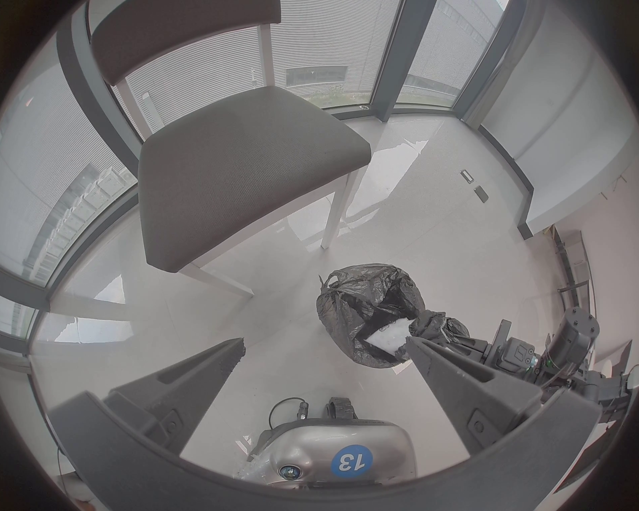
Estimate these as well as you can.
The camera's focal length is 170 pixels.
From the lens, point (x=232, y=332) is about 20.8 inches away.
Point (x=207, y=192) has a depth from the camera of 7.4 inches.
The estimated depth of point (x=341, y=133) from the camera is 9.9 inches.
Measured from the camera, point (x=257, y=164) is 8.2 inches away.
Between point (x=407, y=282) and point (x=397, y=177), the one that comes first in depth is point (x=407, y=282).
Measured from the camera, point (x=353, y=366) is 21.1 inches away.
The straight-line distance between point (x=207, y=192) and point (x=232, y=332) is 20.2 inches.
